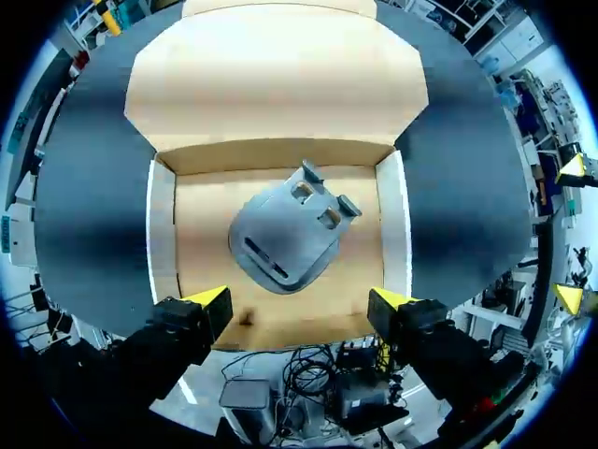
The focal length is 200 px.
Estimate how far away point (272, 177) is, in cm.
16.3
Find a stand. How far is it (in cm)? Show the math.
Position in the image: (285, 238)
Edges: (248, 274), (329, 192)
Span in pixels = √((329 - 248)² + (274 - 192)²) = 115 px
True span ≈ 8.5 cm
Distance from the camera = focal length × true span / span in pixels = 200 × 8.5 / 115 = 14.8 cm
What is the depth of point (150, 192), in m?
0.124
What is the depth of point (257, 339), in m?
0.138
